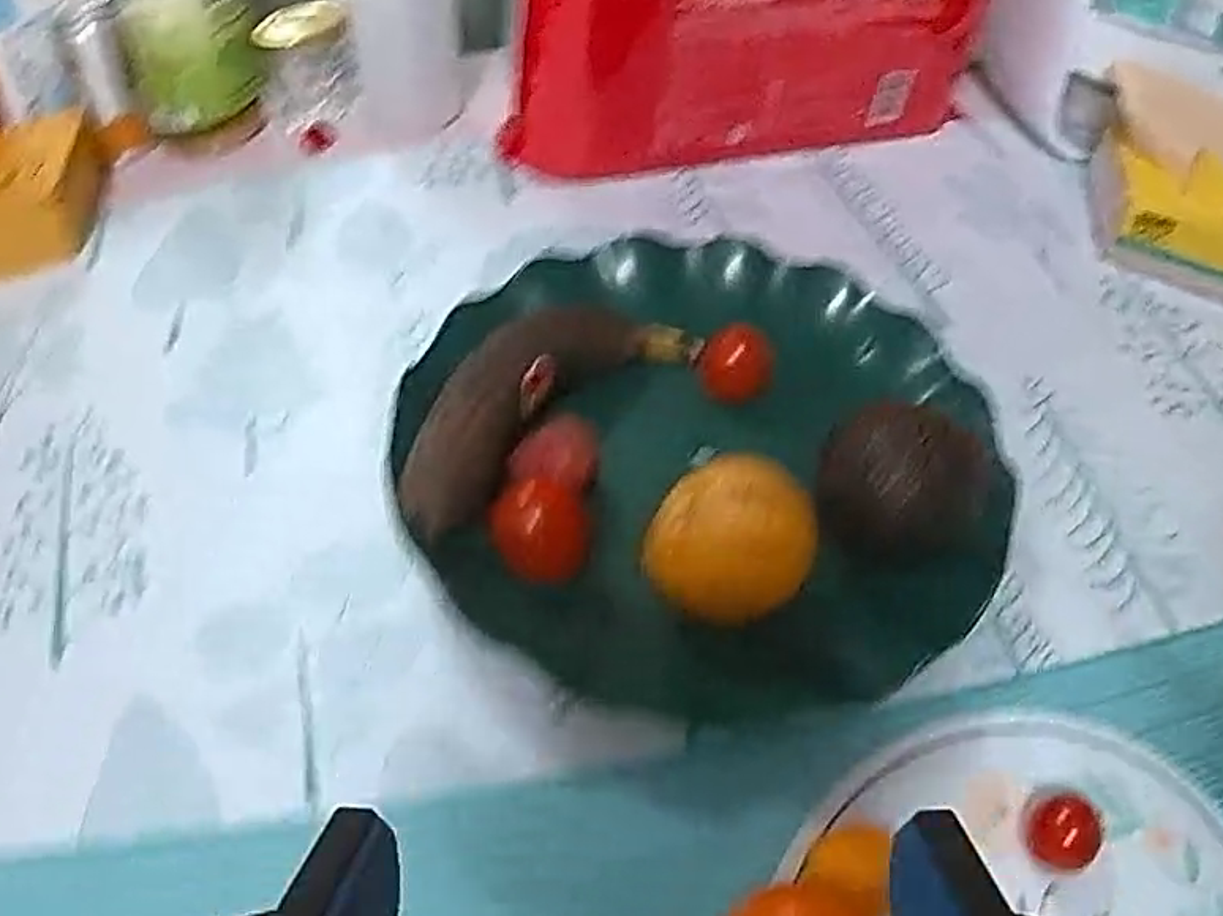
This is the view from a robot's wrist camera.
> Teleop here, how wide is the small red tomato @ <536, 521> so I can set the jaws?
Side to side, the width of the small red tomato @ <536, 521> is about 3.4 cm.
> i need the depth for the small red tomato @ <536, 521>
From the viewpoint of this photo, the small red tomato @ <536, 521> is 32.9 cm away.
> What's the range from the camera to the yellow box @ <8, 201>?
Along the camera's viewing axis, the yellow box @ <8, 201> is 41.5 cm out.
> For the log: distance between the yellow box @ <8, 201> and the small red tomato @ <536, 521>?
In the real scene, the yellow box @ <8, 201> and the small red tomato @ <536, 521> are separated by 36.4 cm, point to point.
